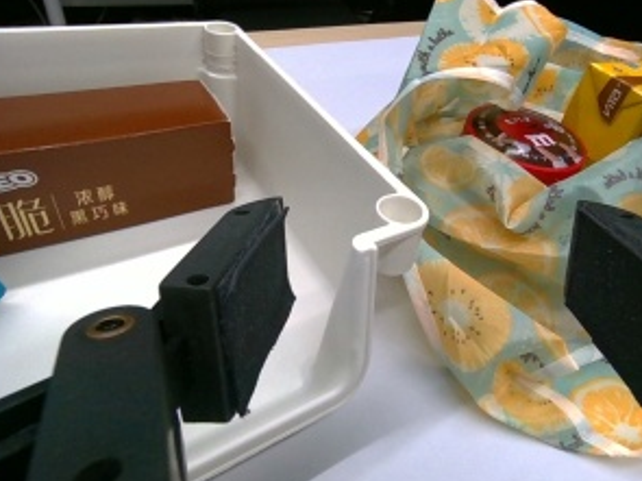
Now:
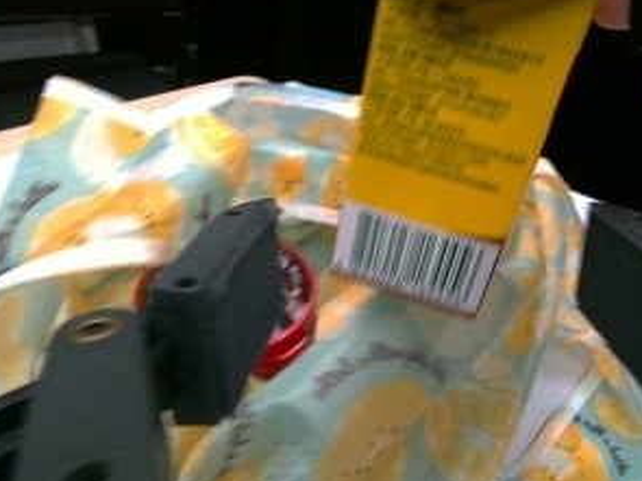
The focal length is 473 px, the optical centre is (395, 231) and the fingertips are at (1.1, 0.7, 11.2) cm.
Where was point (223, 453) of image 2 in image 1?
[538, 212]
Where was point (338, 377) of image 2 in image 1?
[617, 179]
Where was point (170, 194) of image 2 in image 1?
[524, 50]
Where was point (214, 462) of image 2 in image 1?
[532, 217]
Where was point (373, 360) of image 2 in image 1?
[638, 177]
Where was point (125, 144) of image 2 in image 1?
[485, 17]
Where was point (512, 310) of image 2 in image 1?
out of view
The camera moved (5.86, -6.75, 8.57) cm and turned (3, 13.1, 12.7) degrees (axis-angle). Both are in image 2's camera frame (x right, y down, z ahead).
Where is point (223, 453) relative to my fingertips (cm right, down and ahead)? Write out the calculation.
Match in image 1: (538, 212)
Lens distortion: small
Corrected for the turn = (538, 212) rotated by (-3, -13.1, -12.7) degrees = (422, 219)
Shift in y = 219 - 453 = -234 px
Pixels from centre = 219 - 231 = -12 px
Depth = (focal length * move down - pixels from centre * move ahead) / shift = (473 * (-6.75) - (-12) * 8.57) / (-234) = (-3192.75 - (-102.84)) / (-234) = -3089.91 / (-234) = 13.2 cm
Right of the camera = (x - centre x) * depth / focal length = (223 - 395) * 13.2 / 473 = -4.8 cm
Down from the camera = (y - centre y) * depth / focal length = (453 - 231) * 13.2 / 473 = 6.2 cm
From the fingertips = (right, down, depth) - fingertips = (-4.8, 6.2, 13.2) - (1.1, 0.7, 11.2) = (-5.9, 5.5, 2.0) cm
Between the fingers? no
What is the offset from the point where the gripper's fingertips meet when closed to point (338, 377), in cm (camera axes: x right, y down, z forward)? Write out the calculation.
Match in image 1: (617, 179)
Lens distortion: small
Corrected for the turn = (617, 179) rotated by (-3, -13.1, -12.7) degrees = (483, 174)
Shift in y = 174 - 377 = -203 px
Pixels from centre = 174 - 231 = -57 px
Depth = (focal length * move down - pixels from centre * move ahead) / shift = (473 * (-6.75) - (-57) * 8.57) / (-203) = (-3192.75 - (-488.49)) / (-203) = -2704.26 / (-203) = 13.3 cm
Right of the camera = (x - centre x) * depth / focal length = (338 - 395) * 13.3 / 473 = -1.6 cm
Down from the camera = (y - centre y) * depth / focal length = (377 - 231) * 13.3 / 473 = 4.1 cm
From the fingertips = (right, down, depth) - fingertips = (-1.6, 4.1, 13.3) - (1.1, 0.7, 11.2) = (-2.7, 3.4, 2.1) cm
Between the fingers? no
